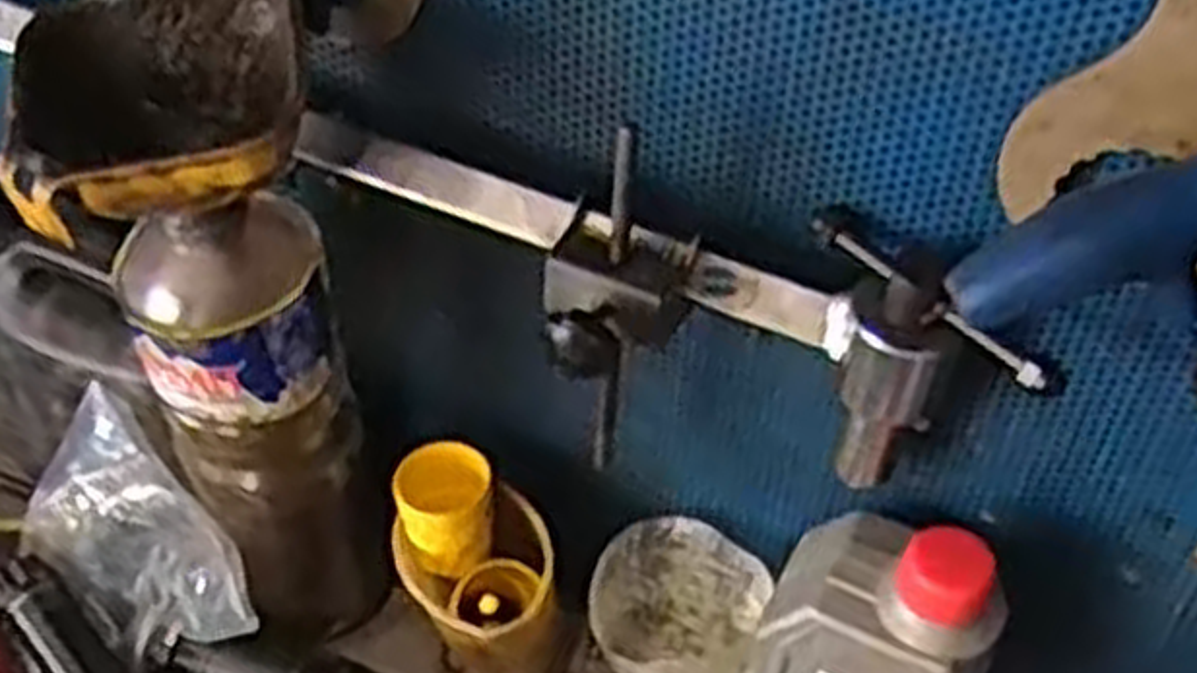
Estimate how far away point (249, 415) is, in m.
0.58
